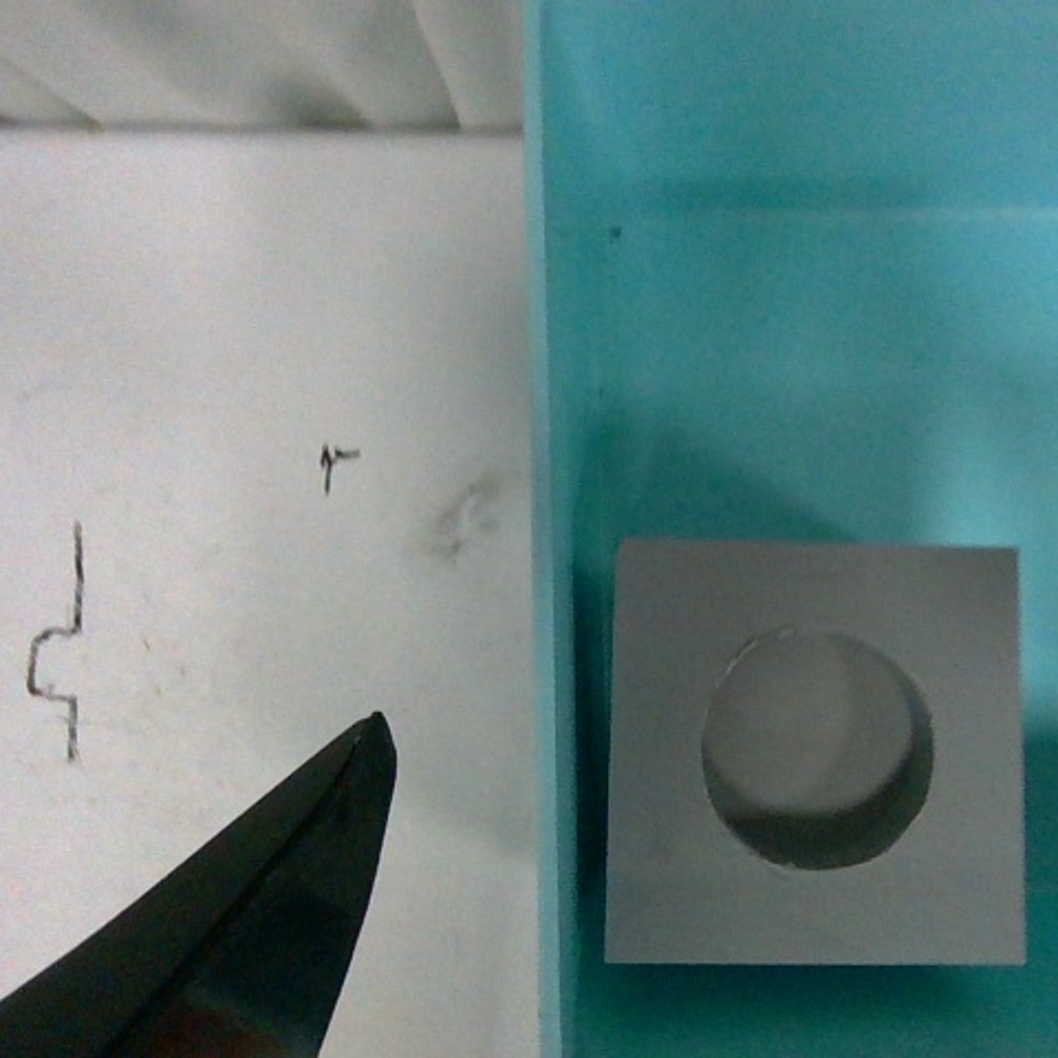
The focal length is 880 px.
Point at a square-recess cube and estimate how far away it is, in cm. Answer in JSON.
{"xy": [816, 772], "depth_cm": 19.4}
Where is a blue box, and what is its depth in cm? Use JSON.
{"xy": [895, 274], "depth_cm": 28.1}
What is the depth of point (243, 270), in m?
0.282
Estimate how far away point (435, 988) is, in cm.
25.7
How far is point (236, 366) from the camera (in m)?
0.278
